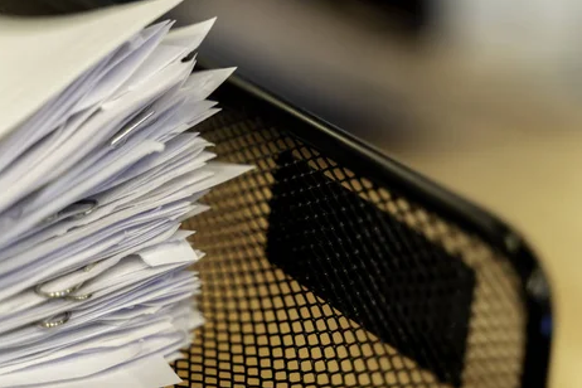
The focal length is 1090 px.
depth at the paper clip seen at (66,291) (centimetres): 27
